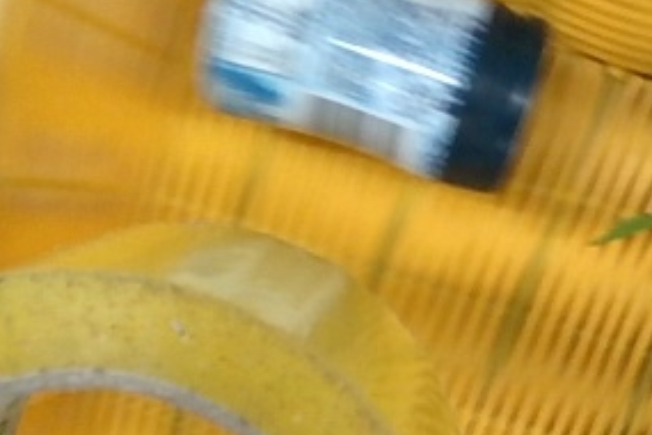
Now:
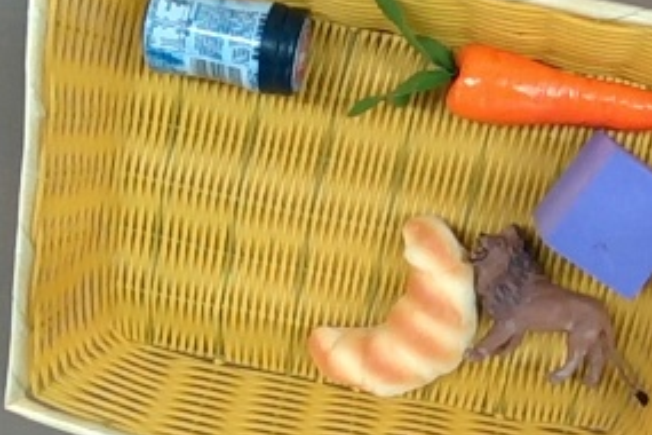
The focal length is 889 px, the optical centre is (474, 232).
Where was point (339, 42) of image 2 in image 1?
[582, 95]
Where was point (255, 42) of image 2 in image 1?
[447, 75]
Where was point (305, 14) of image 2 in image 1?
[542, 32]
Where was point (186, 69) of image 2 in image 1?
[284, 115]
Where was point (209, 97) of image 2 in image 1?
[310, 174]
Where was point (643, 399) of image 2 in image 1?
out of view
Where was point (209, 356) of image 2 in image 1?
out of view
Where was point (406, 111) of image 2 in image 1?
out of view
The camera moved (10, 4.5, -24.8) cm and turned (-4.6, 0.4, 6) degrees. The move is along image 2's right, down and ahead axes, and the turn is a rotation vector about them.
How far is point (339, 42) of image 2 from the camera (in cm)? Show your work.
Same point in image 1: (582, 95)
Lens distortion: small
Corrected for the turn = (582, 95) rotated by (4.6, -0.4, -6) degrees = (559, 11)
Parallax in x = 559 - 339 = 220 px
Pixels from centre = 559 - 474 = 85 px
Depth = (focal length · move right - pixels from centre · move ahead) / parallax = (889 · 10 - 85 · (-24.8)) / 220 = (8890 - (-2108)) / 220 = 10998 / 220 = 50.0 cm
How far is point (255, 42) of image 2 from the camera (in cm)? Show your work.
Same point in image 1: (447, 75)
Lens distortion: small
Corrected for the turn = (447, 75) rotated by (4.6, -0.4, -6) degrees = (420, 4)
Parallax in x = 420 - 255 = 165 px
Pixels from centre = 420 - 474 = -54 px
Depth = (focal length · move right - pixels from centre · move ahead) / parallax = (889 · 10 - (-54) · (-24.8)) / 165 = (8890 - 1339.2) / 165 = 7550.8 / 165 = 45.8 cm
